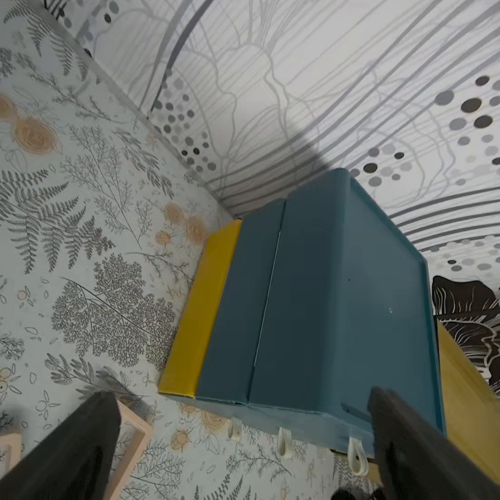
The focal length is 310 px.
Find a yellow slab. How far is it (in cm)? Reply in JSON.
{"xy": [179, 381], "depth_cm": 31.4}
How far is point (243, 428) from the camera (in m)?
0.41
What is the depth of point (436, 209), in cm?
41.0
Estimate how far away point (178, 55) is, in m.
0.37
